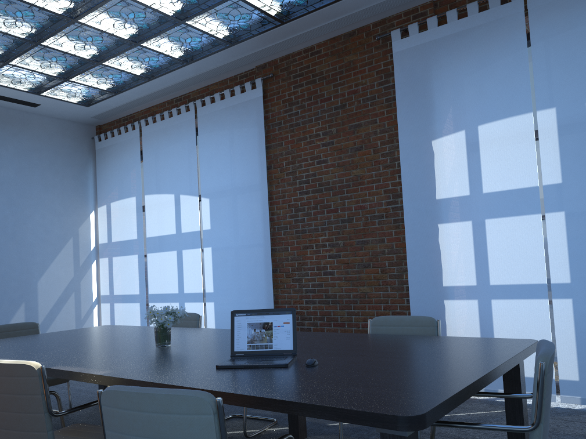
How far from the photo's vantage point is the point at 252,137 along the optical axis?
669cm

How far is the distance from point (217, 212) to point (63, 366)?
413 cm

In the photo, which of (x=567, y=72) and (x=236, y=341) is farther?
(x=567, y=72)

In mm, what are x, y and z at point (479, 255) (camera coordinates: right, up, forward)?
(1772, -343, 4880)

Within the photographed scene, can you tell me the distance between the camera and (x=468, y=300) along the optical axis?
16.1 feet

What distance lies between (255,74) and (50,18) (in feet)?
8.11

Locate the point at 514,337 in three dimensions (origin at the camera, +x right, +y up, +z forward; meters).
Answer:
(2.02, -1.08, 4.65)

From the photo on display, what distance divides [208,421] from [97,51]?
5.61 meters

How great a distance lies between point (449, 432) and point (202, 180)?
15.4 ft

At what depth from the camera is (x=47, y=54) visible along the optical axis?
6183 millimetres

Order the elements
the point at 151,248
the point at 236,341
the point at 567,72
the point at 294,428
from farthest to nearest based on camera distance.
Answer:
the point at 151,248 > the point at 567,72 > the point at 294,428 > the point at 236,341

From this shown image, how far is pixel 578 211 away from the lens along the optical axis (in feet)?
14.4

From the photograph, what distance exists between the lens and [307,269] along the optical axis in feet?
20.2

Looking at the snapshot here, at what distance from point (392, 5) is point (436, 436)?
4.18 m

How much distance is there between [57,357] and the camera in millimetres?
3425

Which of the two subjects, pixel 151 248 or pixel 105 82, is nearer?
pixel 105 82

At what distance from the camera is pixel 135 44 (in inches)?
237

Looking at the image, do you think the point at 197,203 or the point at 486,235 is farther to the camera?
the point at 197,203

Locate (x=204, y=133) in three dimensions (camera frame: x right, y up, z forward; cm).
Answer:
(-124, 120, 725)

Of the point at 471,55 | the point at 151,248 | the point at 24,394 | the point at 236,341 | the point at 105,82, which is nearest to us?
the point at 24,394

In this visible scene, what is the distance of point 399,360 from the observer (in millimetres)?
2642

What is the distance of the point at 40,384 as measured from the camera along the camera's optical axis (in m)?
2.56

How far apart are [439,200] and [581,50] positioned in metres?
1.74
